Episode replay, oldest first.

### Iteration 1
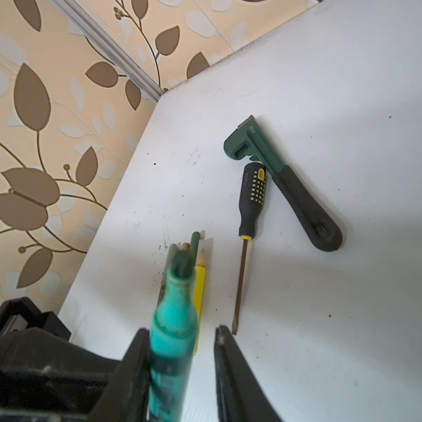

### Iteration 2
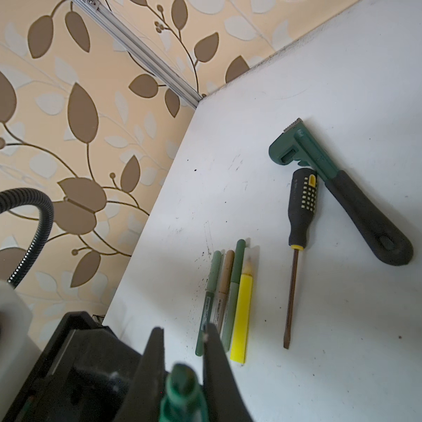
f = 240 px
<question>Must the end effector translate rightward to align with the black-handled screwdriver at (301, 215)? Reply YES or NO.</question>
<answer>YES.</answer>
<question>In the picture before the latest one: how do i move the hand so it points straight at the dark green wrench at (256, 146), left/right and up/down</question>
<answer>10.6 centimeters right and 0.8 centimeters up.</answer>
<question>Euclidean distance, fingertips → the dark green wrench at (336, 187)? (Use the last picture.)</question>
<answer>Distance is 24.3 centimeters.</answer>
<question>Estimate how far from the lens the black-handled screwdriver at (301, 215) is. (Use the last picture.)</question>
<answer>That's 26.9 centimeters.</answer>
